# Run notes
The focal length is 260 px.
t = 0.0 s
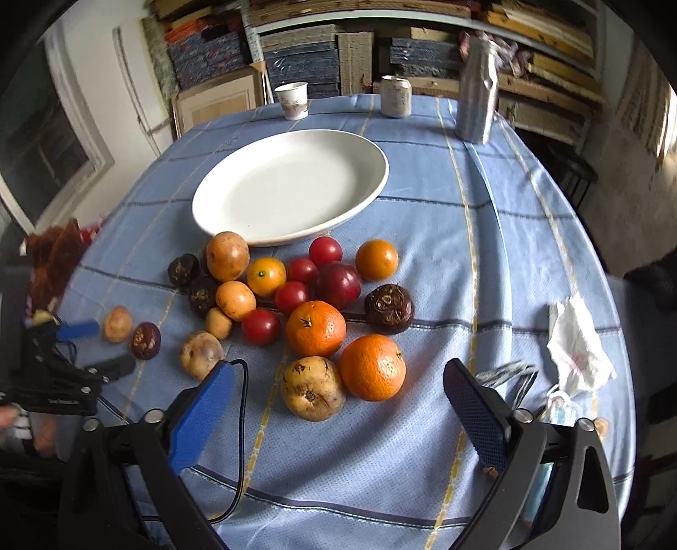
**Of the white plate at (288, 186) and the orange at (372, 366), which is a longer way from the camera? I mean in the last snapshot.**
white plate

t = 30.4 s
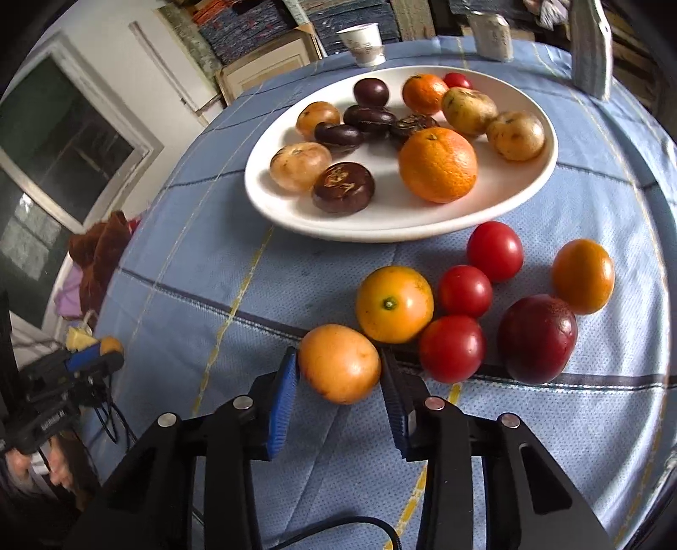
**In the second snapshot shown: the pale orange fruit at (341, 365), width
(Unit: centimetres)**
3.7

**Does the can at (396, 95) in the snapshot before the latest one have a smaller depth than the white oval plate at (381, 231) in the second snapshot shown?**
no

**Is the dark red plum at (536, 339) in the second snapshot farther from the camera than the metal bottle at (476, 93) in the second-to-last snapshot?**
no

